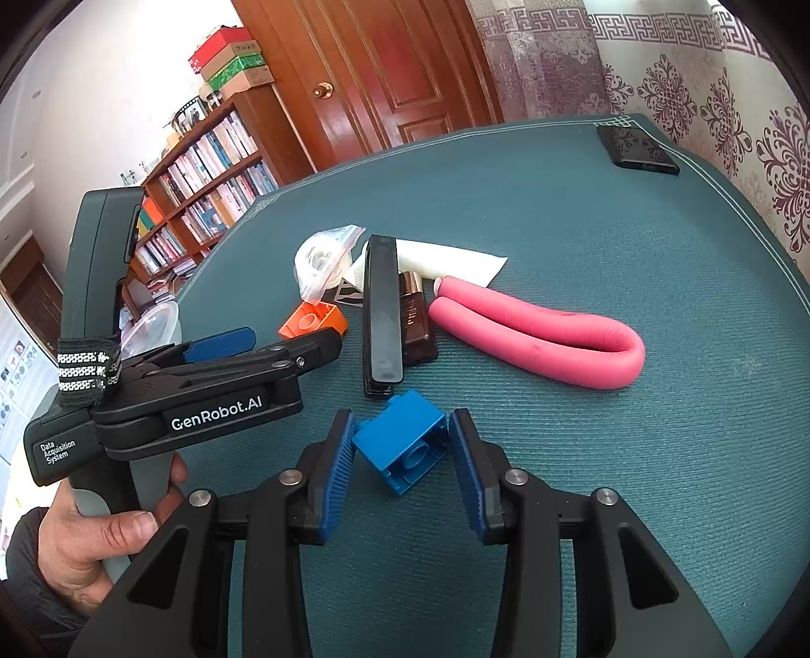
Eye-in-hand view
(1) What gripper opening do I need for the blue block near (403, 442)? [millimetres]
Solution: Around 30 millimetres.
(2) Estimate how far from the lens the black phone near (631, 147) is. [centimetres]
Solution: Around 22.6 centimetres.
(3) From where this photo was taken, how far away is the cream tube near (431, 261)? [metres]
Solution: Around 0.189 metres.
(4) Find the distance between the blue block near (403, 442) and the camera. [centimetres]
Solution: Around 10.3 centimetres.
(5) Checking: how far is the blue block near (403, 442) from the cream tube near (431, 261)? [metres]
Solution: Around 0.121 metres.
